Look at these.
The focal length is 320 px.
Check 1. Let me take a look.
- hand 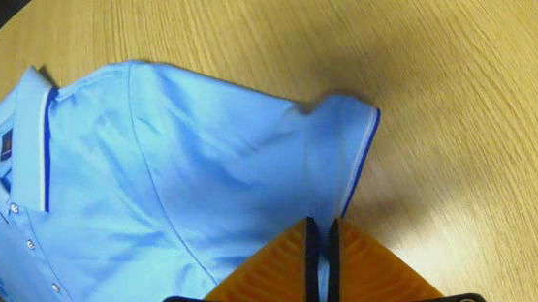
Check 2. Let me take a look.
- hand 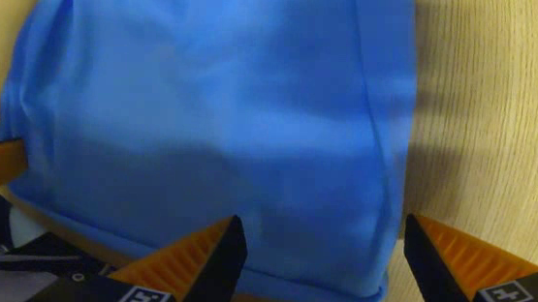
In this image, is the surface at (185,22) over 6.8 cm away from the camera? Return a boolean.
true
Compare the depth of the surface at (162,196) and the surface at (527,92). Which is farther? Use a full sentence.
When the surface at (162,196) and the surface at (527,92) are compared by camera distance, the farther is the surface at (162,196).
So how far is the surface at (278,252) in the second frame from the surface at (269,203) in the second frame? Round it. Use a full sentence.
Taking depth into account, the surface at (278,252) in the second frame and the surface at (269,203) in the second frame are 3 cm apart.
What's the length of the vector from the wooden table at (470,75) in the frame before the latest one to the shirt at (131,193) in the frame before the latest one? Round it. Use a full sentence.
The estimated distance from the shirt at (131,193) in the frame before the latest one to the wooden table at (470,75) in the frame before the latest one is 20 cm.
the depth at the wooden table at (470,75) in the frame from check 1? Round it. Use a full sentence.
The estimated depth of the wooden table at (470,75) in the frame from check 1 from the camera is 13 cm.
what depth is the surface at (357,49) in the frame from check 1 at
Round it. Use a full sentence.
From the lens, the surface at (357,49) in the frame from check 1 is about 15 cm away.
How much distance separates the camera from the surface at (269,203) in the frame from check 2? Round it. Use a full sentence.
The distance from the camera to the surface at (269,203) in the frame from check 2 is 15 cm.
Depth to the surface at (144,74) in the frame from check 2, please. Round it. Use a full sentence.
The surface at (144,74) in the frame from check 2 lies at roughly 16 cm from the camera.
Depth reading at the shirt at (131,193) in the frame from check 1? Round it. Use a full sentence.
The shirt at (131,193) in the frame from check 1 lies at roughly 17 cm from the camera.
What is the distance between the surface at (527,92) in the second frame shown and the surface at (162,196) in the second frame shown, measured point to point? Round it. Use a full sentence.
The Euclidean distance from the surface at (527,92) in the second frame shown to the surface at (162,196) in the second frame shown measures 21 cm.
